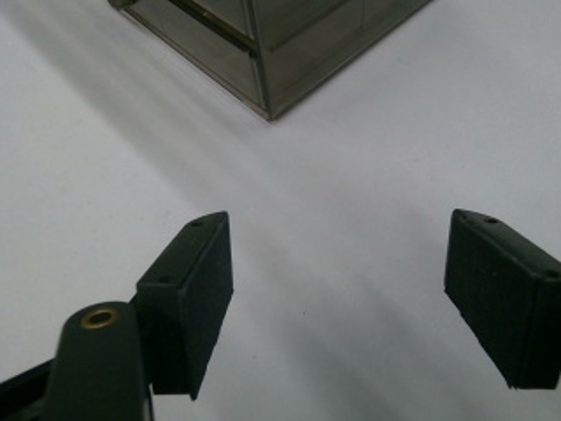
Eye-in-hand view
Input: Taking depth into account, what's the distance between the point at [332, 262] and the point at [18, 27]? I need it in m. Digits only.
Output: 0.218
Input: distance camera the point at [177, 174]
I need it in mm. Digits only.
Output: 160
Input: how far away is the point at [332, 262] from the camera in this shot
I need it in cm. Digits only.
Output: 13.5
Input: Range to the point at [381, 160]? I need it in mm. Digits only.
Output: 153
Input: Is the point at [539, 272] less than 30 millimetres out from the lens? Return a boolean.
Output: False
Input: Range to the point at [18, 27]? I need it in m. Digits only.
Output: 0.219
